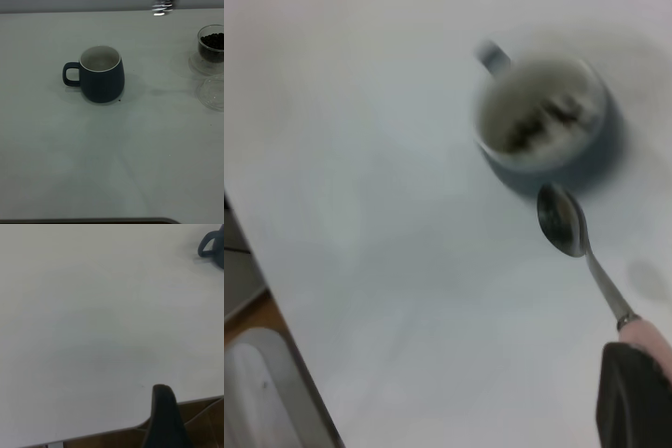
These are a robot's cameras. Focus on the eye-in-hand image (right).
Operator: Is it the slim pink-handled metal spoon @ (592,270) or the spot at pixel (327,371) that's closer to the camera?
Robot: The slim pink-handled metal spoon @ (592,270)
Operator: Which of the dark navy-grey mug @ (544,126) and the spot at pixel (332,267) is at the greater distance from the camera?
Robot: The spot at pixel (332,267)
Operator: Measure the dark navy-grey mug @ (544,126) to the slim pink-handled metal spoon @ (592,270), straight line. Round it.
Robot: 11 centimeters
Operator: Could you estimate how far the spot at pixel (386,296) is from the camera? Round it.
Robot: 46 centimeters
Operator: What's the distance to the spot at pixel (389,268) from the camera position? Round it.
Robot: 47 centimeters
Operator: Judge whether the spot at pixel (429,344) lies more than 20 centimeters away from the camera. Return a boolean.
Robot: True
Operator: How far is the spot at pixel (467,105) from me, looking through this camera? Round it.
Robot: 47 centimeters
